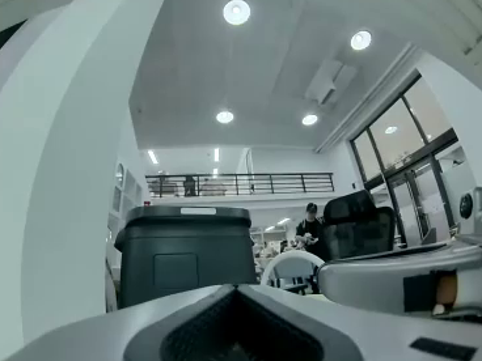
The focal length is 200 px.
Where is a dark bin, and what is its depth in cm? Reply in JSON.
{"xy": [184, 250], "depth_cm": 66.7}
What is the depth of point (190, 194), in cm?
596.8
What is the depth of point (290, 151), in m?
6.962
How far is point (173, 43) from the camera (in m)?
3.665
